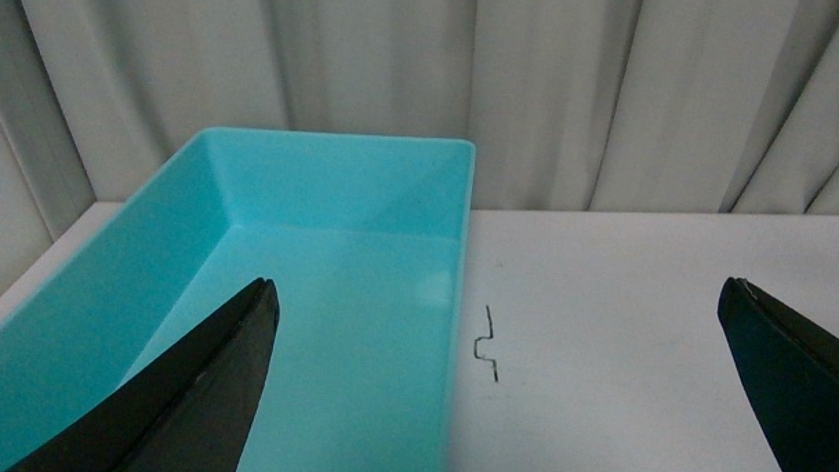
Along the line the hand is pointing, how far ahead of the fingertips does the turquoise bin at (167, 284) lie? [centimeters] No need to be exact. Something like 25 centimeters.
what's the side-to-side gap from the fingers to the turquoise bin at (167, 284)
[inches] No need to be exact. About 9 inches to the left.
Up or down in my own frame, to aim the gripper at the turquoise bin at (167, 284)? The gripper should go down.
